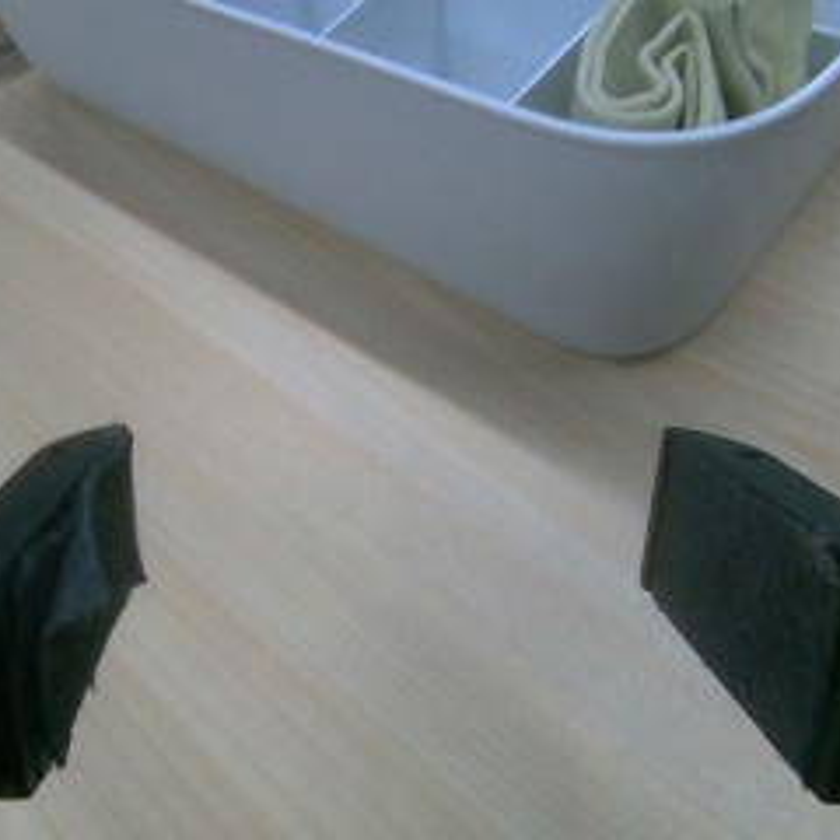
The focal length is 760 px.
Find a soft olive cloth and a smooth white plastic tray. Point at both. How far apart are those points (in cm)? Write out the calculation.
Soft olive cloth: at (691, 61), depth ~ 15.6 cm
Smooth white plastic tray: at (379, 106), depth ~ 17.1 cm
Offset across the image ~ 6.3 cm
Depth offset = 17.1 - 15.6 = 1.5 cm
Distance = sqrt(offset across the image**2 + depth offset**2) = sqrt(6.3**2 + 1.5**2) = 6.5 cm
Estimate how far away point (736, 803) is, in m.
0.148
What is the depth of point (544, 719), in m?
0.163
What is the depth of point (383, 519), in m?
0.194
